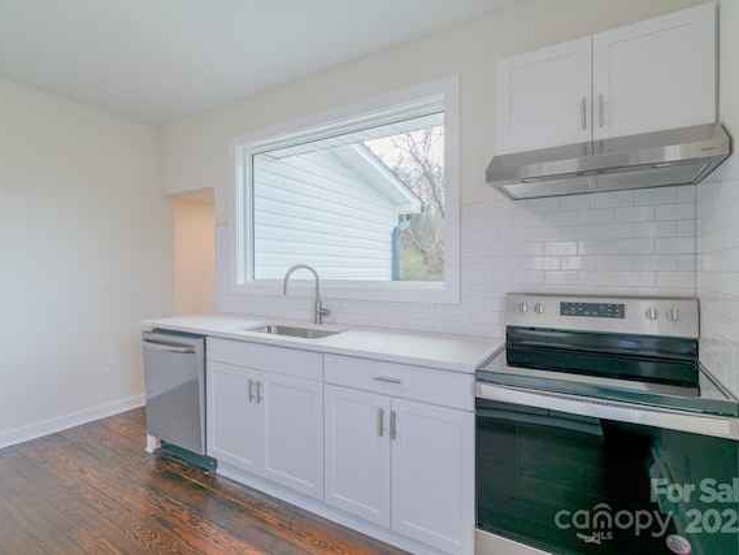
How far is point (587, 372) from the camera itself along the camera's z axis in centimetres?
148

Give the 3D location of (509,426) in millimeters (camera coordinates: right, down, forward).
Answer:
(515, 549, 1447)

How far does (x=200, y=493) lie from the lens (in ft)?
7.22

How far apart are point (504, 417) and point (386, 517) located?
2.46 feet

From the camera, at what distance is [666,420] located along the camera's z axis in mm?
1191

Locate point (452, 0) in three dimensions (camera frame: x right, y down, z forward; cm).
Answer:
(41, -137, 195)

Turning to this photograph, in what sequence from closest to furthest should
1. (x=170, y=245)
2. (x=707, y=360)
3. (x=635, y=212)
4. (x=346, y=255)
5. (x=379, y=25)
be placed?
(x=707, y=360), (x=635, y=212), (x=379, y=25), (x=346, y=255), (x=170, y=245)

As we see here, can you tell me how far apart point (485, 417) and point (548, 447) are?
230 mm

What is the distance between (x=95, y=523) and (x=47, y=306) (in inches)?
72.2

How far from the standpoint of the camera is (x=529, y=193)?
1824mm

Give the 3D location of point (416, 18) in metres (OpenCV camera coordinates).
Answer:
(0.25, -1.37, 2.09)

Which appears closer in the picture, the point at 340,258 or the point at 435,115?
the point at 435,115

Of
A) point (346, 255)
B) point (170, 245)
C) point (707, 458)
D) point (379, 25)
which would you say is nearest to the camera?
point (707, 458)

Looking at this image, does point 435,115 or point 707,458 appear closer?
point 707,458

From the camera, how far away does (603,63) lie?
1542 millimetres

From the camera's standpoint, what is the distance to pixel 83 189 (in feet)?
10.5

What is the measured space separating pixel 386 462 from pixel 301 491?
1.87ft

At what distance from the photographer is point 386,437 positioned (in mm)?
1732

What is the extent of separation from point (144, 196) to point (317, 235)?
5.78ft

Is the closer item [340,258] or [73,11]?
[73,11]

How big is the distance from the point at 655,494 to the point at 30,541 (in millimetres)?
2579

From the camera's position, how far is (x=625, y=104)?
1.50 metres

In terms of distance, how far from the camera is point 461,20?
2.10m
